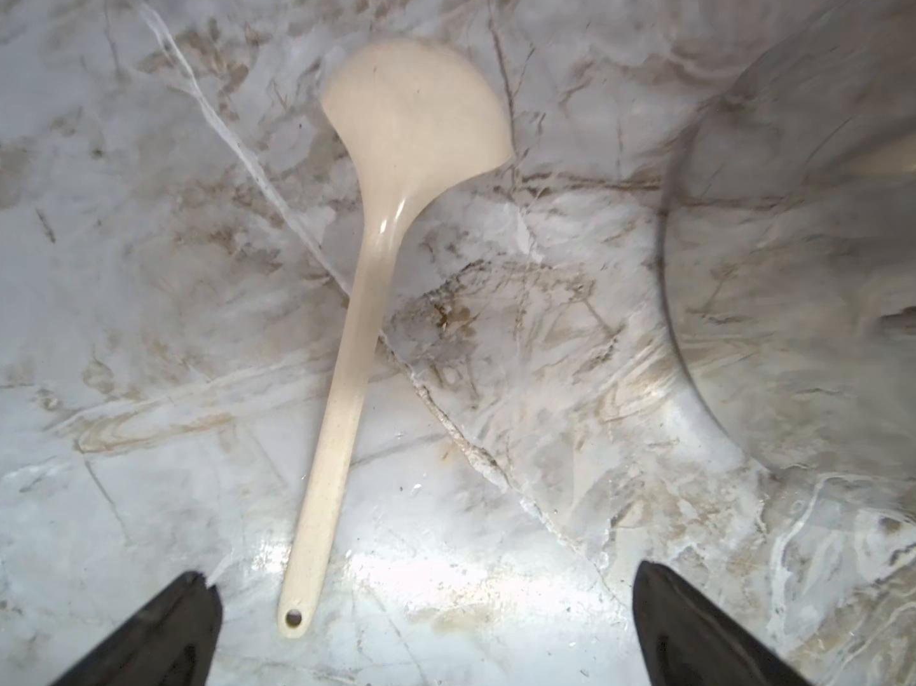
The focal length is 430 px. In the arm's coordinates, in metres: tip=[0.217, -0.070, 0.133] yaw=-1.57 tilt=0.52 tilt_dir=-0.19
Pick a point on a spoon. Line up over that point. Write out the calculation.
Spoon: at (353, 359)
Going straight down, the gripper lands at: (401, 464)
Offset right in the image ≈ -0.023 m
Offset up in the image ≈ 0.050 m
Image right, in the arm's axes = (cos(yaw), sin(yaw)) = (cos(-1.57), sin(-1.57)) = (0.001, -1.000)
Image up, in the arm's axes = (-sin(yaw), cos(yaw)) = (1.000, 0.001)
Move = offset right * image right + offset up * image up = -0.023 * (0.001, -1.000) + 0.050 * (1.000, 0.001) = (0.050, 0.023) m
Target = tip + move = (0.217, -0.070) + (0.050, 0.023) = (0.267, -0.047) m
Distance to move = sqrt(0.050^2 + 0.023^2) = 0.055 m
Lined up already (within 0.02 m)? 0.055 >= 0.02, so no
